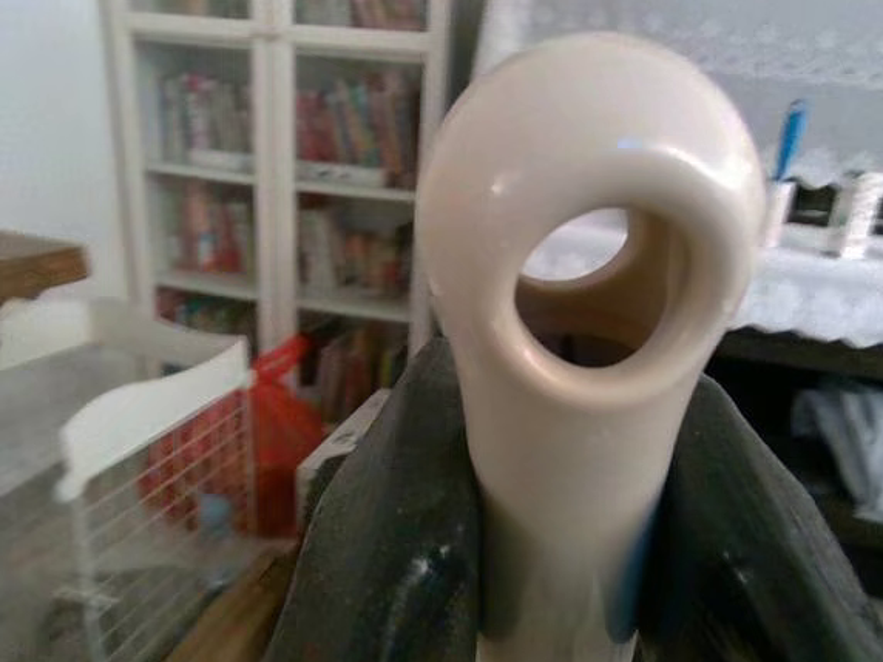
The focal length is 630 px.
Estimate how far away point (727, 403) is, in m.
0.07
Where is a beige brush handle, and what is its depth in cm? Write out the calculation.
Location: (558, 551)
Endpoints: (483, 563), (643, 42)
Apparent size = √((643 − 483)² + (563 − 42)²) = 545 px
True size ≈ 5.6 cm
Depth = focal length × true size / apparent size = 630 × 5.6 / 545 = 6.5 cm
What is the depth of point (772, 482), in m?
0.06
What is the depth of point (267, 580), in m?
1.02
